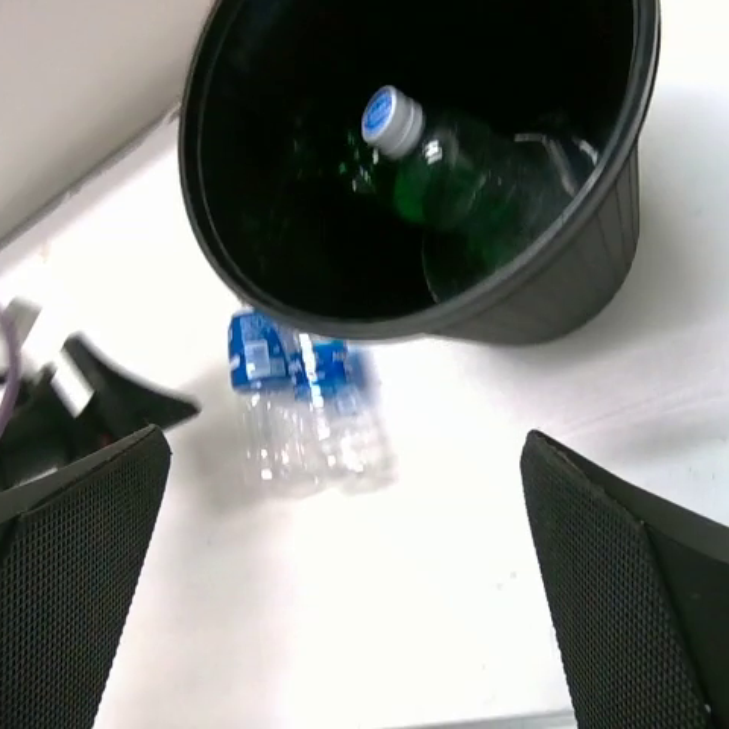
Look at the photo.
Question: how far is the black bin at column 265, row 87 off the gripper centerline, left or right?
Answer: left 5.5 cm

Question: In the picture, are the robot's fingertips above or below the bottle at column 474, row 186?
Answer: below

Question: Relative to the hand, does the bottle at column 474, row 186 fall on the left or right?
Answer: right

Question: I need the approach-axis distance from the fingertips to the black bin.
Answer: 26.2 cm

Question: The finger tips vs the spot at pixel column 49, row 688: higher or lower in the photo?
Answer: higher

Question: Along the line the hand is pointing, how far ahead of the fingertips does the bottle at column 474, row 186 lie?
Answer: 24.7 cm

